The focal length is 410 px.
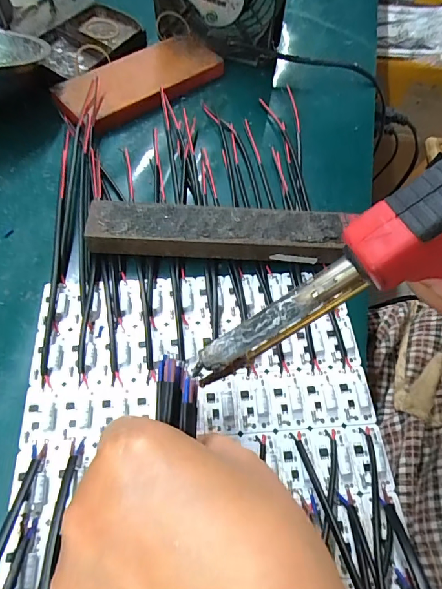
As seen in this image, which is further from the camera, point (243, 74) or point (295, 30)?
point (295, 30)

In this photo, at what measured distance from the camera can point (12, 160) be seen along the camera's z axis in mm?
327

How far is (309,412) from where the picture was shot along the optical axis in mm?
234

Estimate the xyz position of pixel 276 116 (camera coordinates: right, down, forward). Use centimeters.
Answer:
(4.9, -15.9, 36.3)

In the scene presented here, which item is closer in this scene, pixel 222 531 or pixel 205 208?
pixel 222 531

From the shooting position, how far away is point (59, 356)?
239 mm

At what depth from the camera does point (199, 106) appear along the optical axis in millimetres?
370

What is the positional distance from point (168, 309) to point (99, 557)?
0.520ft

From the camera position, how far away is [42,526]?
0.200 m

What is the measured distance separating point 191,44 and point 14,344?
0.329 m

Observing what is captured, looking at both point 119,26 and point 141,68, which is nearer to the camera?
point 141,68

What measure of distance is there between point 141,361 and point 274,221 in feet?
0.413

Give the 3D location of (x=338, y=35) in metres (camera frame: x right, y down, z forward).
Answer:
(0.130, -0.285, 0.447)

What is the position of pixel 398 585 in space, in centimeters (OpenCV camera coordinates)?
(8.4, 13.9, 19.4)

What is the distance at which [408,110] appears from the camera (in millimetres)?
988

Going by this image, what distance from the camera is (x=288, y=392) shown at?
0.238 meters

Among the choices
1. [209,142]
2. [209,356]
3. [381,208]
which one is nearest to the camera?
[381,208]

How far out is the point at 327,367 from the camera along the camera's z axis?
0.248 metres

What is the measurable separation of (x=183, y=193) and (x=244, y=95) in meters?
0.141

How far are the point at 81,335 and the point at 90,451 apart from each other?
6.9 centimetres

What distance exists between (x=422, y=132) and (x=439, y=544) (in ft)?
3.395

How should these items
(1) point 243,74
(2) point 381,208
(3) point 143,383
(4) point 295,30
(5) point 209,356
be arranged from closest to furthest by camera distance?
(2) point 381,208, (5) point 209,356, (3) point 143,383, (1) point 243,74, (4) point 295,30

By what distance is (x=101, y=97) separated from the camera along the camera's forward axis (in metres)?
0.349
